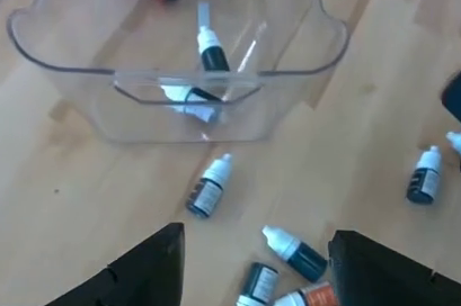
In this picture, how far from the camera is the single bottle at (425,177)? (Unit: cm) approx. 28.6 cm
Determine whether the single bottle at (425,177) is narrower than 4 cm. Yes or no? yes
